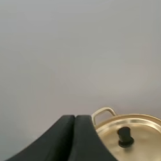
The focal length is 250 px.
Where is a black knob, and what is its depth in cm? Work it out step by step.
Position in the image: (124, 136)
Endpoints: (124, 126), (126, 147)
Apparent size = √((126 - 124)² + (147 - 126)²) = 21 px
Actual size ≈ 3.3 cm
Depth = focal length × actual size / apparent size = 250 × 3.3 / 21 = 39.3 cm
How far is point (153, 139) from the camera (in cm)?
41.8
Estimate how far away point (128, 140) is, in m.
0.413
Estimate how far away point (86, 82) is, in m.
0.519
